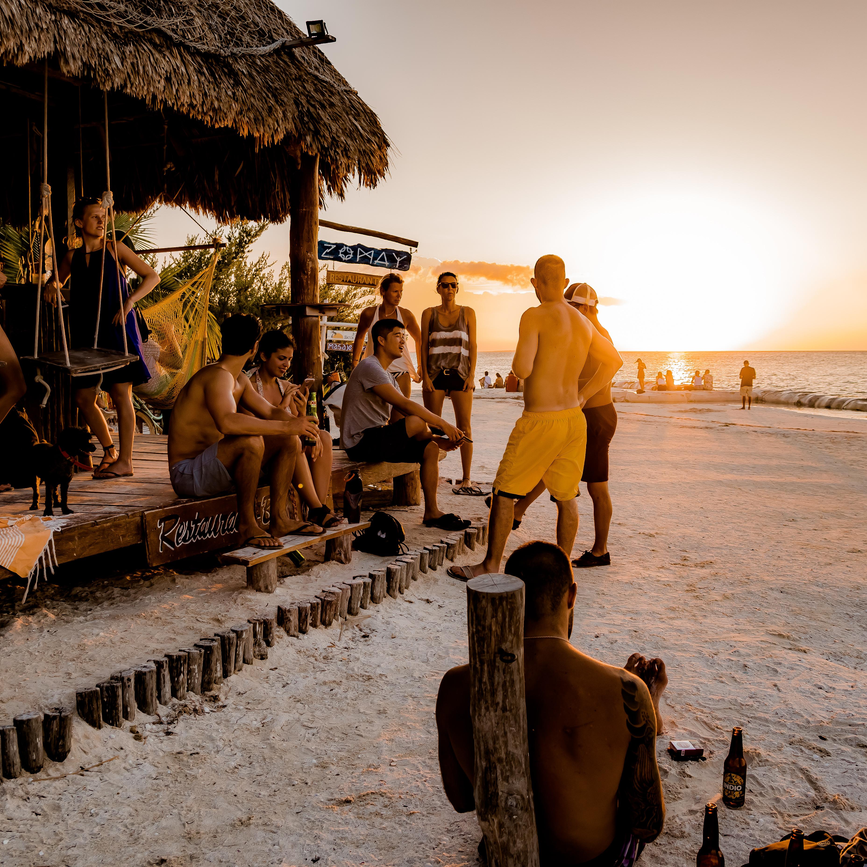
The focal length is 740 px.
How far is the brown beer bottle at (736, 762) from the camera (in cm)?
276.4
